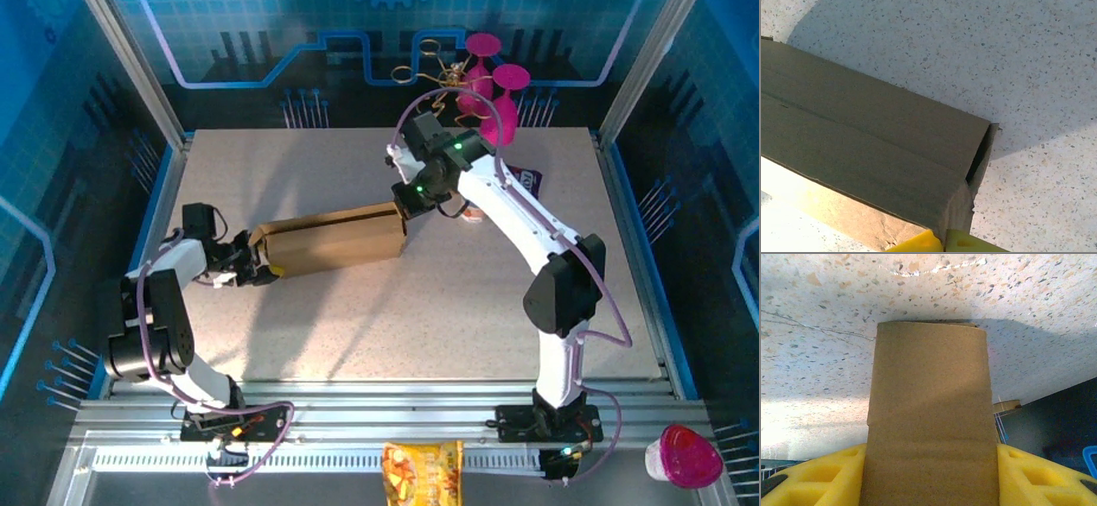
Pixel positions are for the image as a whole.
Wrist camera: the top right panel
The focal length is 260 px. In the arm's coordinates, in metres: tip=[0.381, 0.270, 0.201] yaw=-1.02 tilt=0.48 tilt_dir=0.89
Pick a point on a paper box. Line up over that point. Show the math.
Paper box: at (861, 157)
Going straight down, the gripper lands at: (974, 177)
Gap right in the image ≈ -0.050 m
Gap up in the image ≈ 0.029 m
Image right, in the arm's axes = (cos(yaw), sin(yaw)) = (cos(-1.02), sin(-1.02)) = (0.523, -0.852)
Image up, in the arm's axes = (-sin(yaw), cos(yaw)) = (0.852, 0.523)
Move = gap right · image right + gap up · image up = -0.050 · (0.523, -0.852) + 0.029 · (0.852, 0.523) = (-0.001, 0.058) m
New position = tip + move = (0.381, 0.270) + (-0.001, 0.058) = (0.380, 0.328) m
Distance to move = √((-0.001)² + 0.058²) = 0.058 m
Lined up to begin with (within 0.02 m)? 0.058 ≥ 0.02, so no
